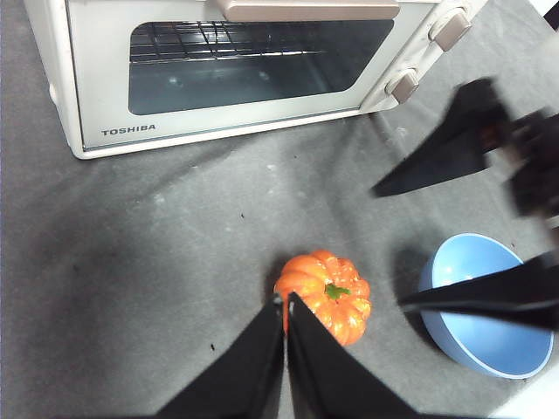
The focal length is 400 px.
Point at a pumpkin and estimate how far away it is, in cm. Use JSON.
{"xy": [327, 281], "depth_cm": 32.8}
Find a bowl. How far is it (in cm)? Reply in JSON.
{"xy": [493, 346], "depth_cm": 39.4}
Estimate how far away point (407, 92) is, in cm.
43.3
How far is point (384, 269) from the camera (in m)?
0.413
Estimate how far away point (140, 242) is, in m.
0.335
